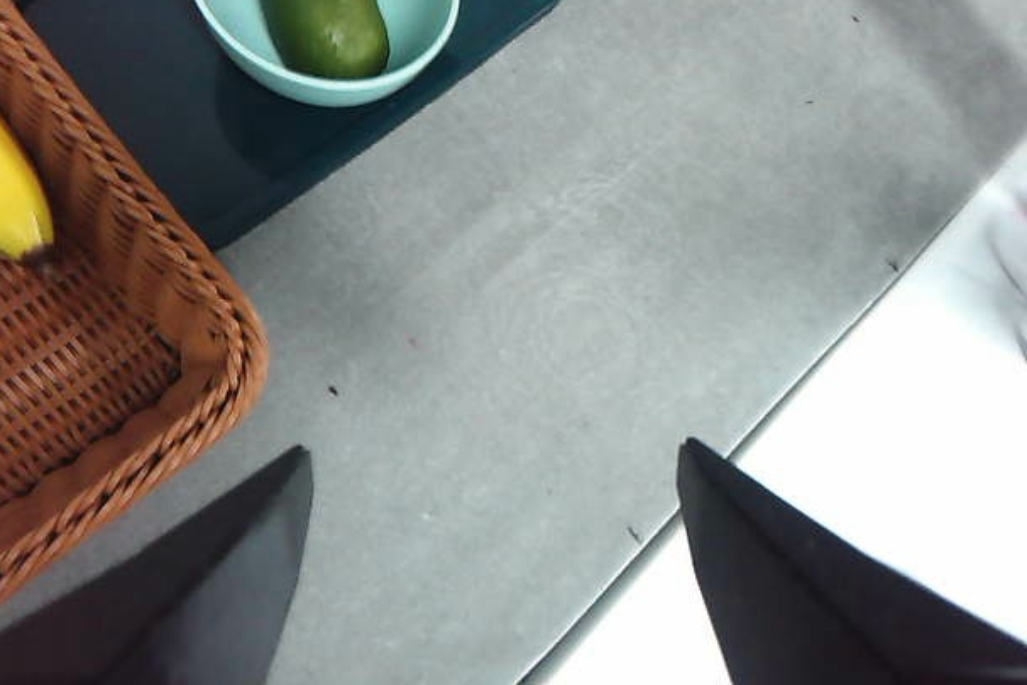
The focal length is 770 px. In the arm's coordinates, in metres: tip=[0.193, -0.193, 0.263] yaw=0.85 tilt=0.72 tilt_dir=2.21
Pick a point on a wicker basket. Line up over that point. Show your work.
Wicker basket: pixel (97, 376)
Spot straight below the gripper: (406, 523)
Offset right in the picture: about -0.135 m
Offset up in the picture: about 0.060 m
Picture right, in the arm's axes = (cos(yaw), sin(yaw)) = (cos(0.85), sin(0.85)) = (0.660, 0.751)
Picture up, in the arm's axes = (-sin(yaw), cos(yaw)) = (-0.751, 0.660)
Move = offset right * picture right + offset up * picture up = -0.135 * (0.660, 0.751) + 0.060 * (-0.751, 0.660) = (-0.134, -0.062) m
Target = tip + move = (0.193, -0.193) + (-0.134, -0.062) = (0.059, -0.255) m
Length of the move = sqrt((-0.134)^2 + (-0.062)^2) = 0.148 m
Lined up to begin with (within 0.02 m)? 0.148 >= 0.02, so no
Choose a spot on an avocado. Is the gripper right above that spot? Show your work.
Avocado: pixel (318, 0)
Spot straight below the gripper: (406, 523)
Offset right in the picture: about -0.053 m
Offset up in the picture: about 0.230 m
Picture right, in the arm's axes = (cos(yaw), sin(yaw)) = (cos(0.85), sin(0.85)) = (0.660, 0.751)
Picture up, in the arm's axes = (-sin(yaw), cos(yaw)) = (-0.751, 0.660)
Move = offset right * picture right + offset up * picture up = -0.053 * (0.660, 0.751) + 0.230 * (-0.751, 0.660) = (-0.208, 0.112) m
Target = tip + move = (0.193, -0.193) + (-0.208, 0.112) = (-0.015, -0.081) m
Length of the move = sqrt((-0.208)^2 + 0.112^2) = 0.236 m
Lined up (within 0.02 m)? 0.236 >= 0.02, so no
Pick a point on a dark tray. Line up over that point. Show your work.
Dark tray: pixel (227, 147)
Spot straight below the gripper: (406, 523)
Offset right in the picture: about -0.094 m
Offset up in the picture: about 0.174 m
Picture right, in the arm's axes = (cos(yaw), sin(yaw)) = (cos(0.85), sin(0.85)) = (0.660, 0.751)
Picture up, in the arm's axes = (-sin(yaw), cos(yaw)) = (-0.751, 0.660)
Move = offset right * picture right + offset up * picture up = -0.094 * (0.660, 0.751) + 0.174 * (-0.751, 0.660) = (-0.193, 0.044) m
Target = tip + move = (0.193, -0.193) + (-0.193, 0.044) = (0.000, -0.149) m
Length of the move = sqrt((-0.193)^2 + 0.044^2) = 0.198 m
Lined up to begin with (within 0.02 m)? 0.198 >= 0.02, so no
